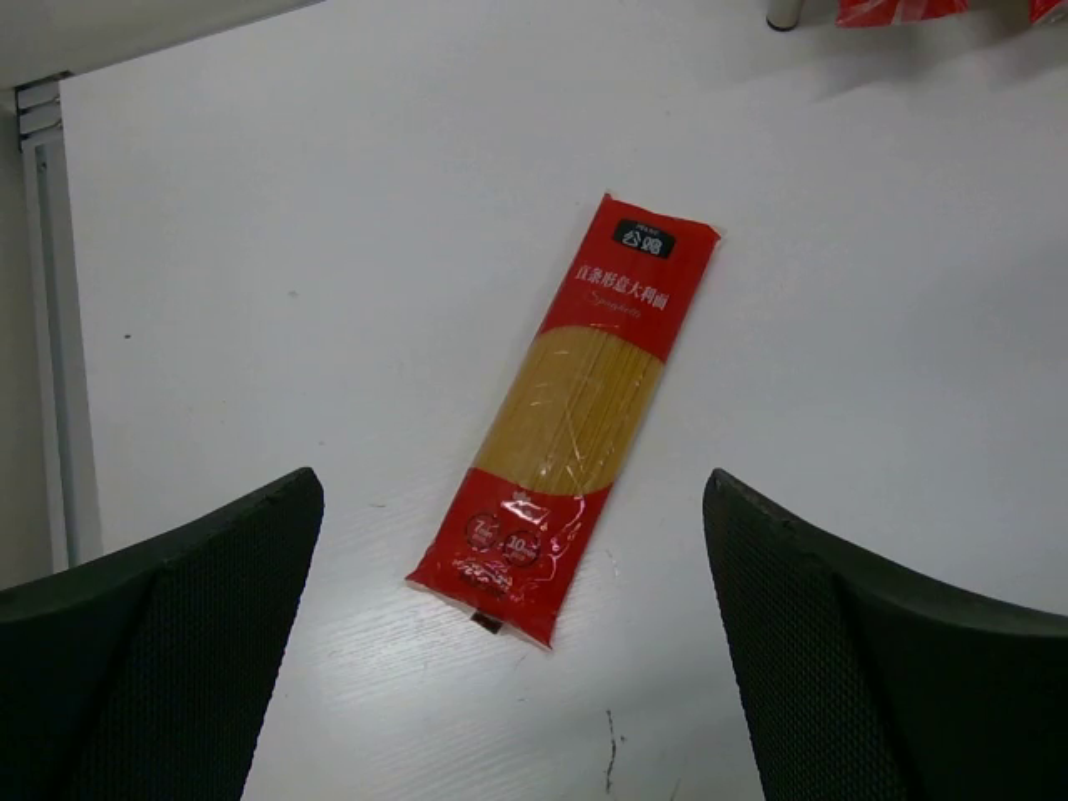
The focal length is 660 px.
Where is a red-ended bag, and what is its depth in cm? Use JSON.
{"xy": [503, 558], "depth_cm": 36.6}
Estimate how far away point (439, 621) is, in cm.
38.4
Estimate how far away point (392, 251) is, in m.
0.474
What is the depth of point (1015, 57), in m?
0.504
